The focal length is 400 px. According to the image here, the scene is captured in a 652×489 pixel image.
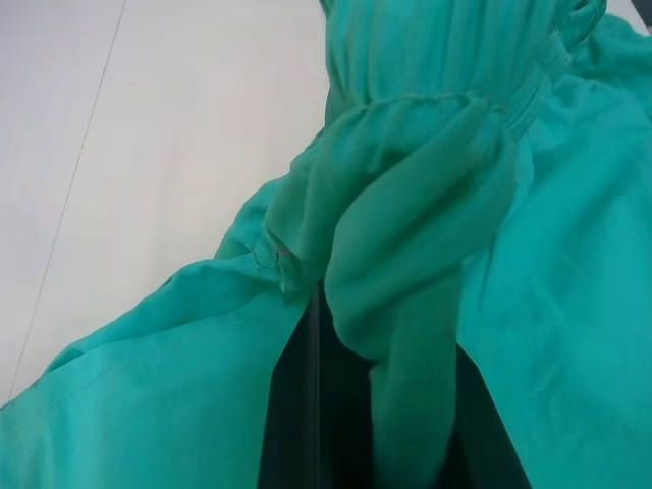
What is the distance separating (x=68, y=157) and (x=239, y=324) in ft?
0.83

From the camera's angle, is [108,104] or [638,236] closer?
[638,236]

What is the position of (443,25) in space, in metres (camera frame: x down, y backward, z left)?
(-0.034, -0.060, -0.018)

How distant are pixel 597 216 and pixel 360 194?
11.3 cm

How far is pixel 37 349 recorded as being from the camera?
0.719 ft

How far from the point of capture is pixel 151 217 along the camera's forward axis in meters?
0.24

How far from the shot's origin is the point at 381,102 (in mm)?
61

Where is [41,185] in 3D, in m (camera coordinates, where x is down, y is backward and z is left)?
(-0.043, -0.281, 0.202)

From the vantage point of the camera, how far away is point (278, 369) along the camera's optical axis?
0.210 feet

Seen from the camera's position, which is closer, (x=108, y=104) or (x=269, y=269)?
(x=269, y=269)

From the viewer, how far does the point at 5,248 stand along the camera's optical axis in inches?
10.26

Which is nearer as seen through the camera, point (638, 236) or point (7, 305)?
point (638, 236)

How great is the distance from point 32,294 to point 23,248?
3.9 cm

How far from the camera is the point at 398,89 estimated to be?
6.1 cm

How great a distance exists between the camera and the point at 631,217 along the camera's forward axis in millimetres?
135

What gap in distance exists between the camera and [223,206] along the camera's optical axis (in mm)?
235

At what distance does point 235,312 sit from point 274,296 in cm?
1.3
